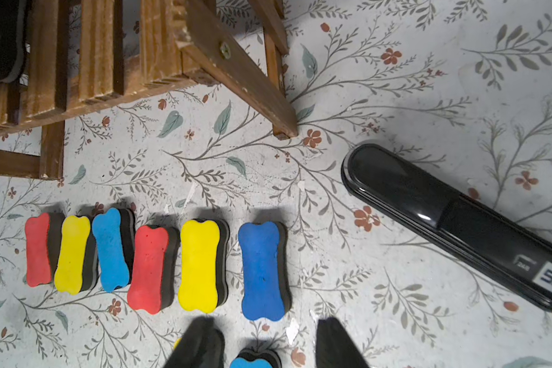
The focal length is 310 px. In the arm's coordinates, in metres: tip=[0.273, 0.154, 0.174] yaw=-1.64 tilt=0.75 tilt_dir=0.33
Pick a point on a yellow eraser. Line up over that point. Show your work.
Yellow eraser: pixel (203, 293)
Spot straight below the gripper: (341, 269)
Error right in the image ~ -0.113 m
Error up in the image ~ -0.020 m
Image right, in the arm's axes = (cos(yaw), sin(yaw)) = (cos(-1.64), sin(-1.64)) = (-0.069, -0.998)
Image up, in the arm's axes = (-sin(yaw), cos(yaw)) = (0.998, -0.069)
Move = error right * image right + error up * image up = -0.113 * (-0.069, -0.998) + (-0.020) * (0.998, -0.069) = (-0.012, 0.114) m
Target = tip + move = (0.273, 0.154) + (-0.012, 0.114) = (0.261, 0.268) m
Distance to move = sqrt((-0.012)**2 + 0.114**2) = 0.115 m
Lined up to begin with (within 0.02 m)? 0.115 >= 0.02, so no
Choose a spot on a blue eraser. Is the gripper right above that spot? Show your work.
Blue eraser: pixel (261, 239)
Spot straight below the gripper: (341, 269)
Error right in the image ~ -0.060 m
Error up in the image ~ 0.022 m
Image right, in the arm's axes = (cos(yaw), sin(yaw)) = (cos(-1.64), sin(-1.64)) = (-0.069, -0.998)
Image up, in the arm's axes = (-sin(yaw), cos(yaw)) = (0.998, -0.069)
Move = error right * image right + error up * image up = -0.060 * (-0.069, -0.998) + 0.022 * (0.998, -0.069) = (0.026, 0.058) m
Target = tip + move = (0.273, 0.154) + (0.026, 0.058) = (0.299, 0.212) m
Distance to move = sqrt(0.026**2 + 0.058**2) = 0.064 m
Lined up (within 0.02 m)? 0.064 >= 0.02, so no
